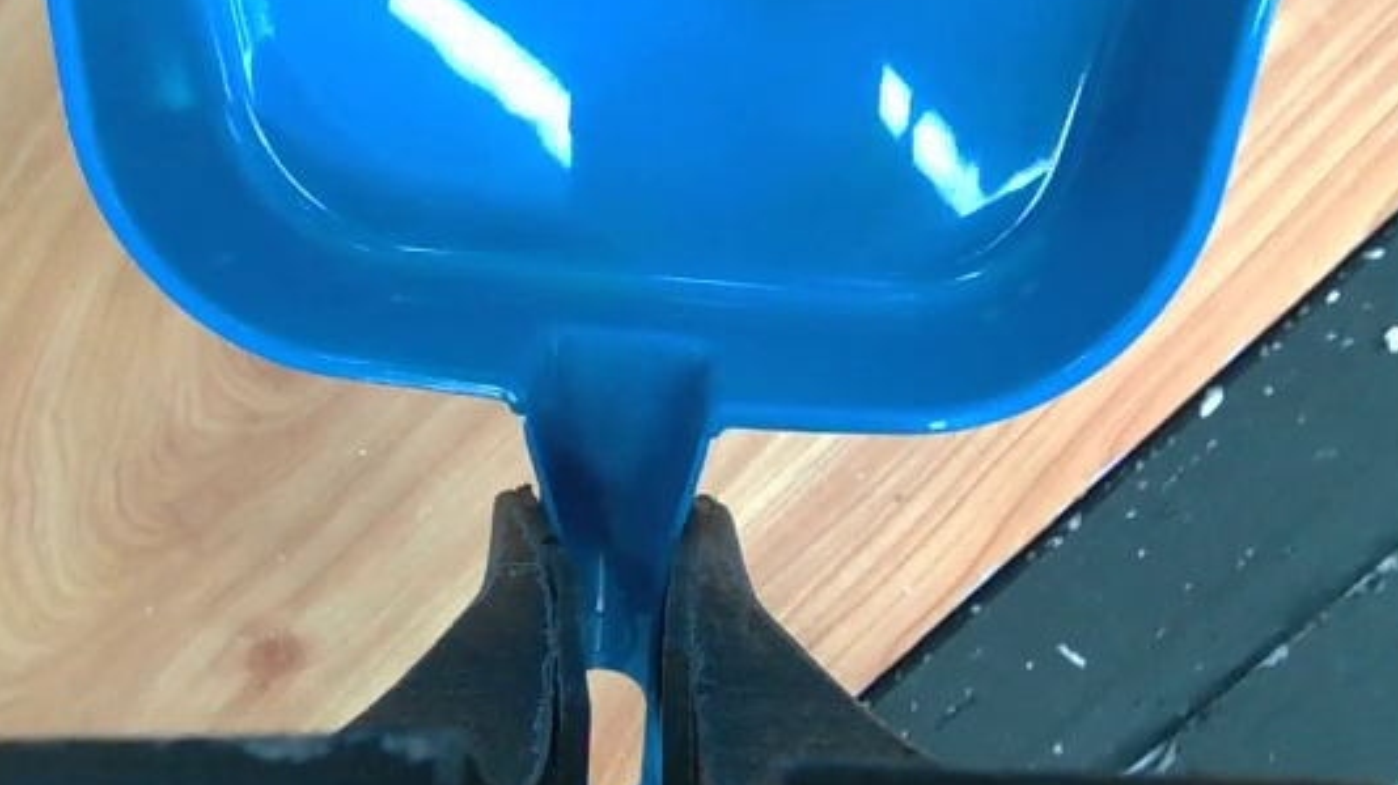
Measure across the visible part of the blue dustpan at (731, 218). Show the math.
Physical size ≈ 11.3 cm
Edge pixels: (111, 218), (1210, 218)
Size in the image = 1210 - 111 = 1099 px
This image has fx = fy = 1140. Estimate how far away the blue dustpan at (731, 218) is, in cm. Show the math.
Depth = focal length * physical size / size in the image = 1140 * 11.3 / 1099 = 11.7 cm
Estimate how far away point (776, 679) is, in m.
0.087
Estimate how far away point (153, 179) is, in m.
0.124
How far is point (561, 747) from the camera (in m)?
0.073
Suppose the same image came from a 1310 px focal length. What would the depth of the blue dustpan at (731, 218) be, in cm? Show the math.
Depth = focal length * physical size / size in the image = 1310 * 11.3 / 1099 = 13.5 cm
